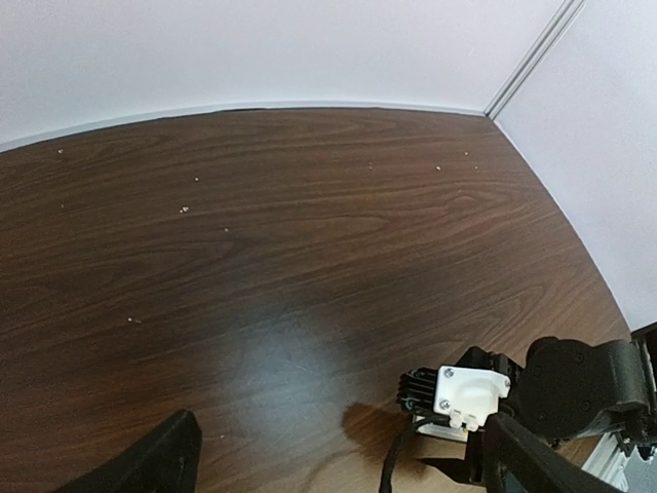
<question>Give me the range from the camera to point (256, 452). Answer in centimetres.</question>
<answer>about 26.7 centimetres</answer>
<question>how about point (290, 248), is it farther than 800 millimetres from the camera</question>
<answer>no</answer>
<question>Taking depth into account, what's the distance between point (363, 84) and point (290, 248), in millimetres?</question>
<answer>about 384 millimetres</answer>
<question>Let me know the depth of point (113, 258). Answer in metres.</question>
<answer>about 0.310 metres</answer>
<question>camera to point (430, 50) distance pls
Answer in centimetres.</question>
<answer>about 56.9 centimetres</answer>
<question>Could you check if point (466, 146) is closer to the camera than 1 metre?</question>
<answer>yes</answer>
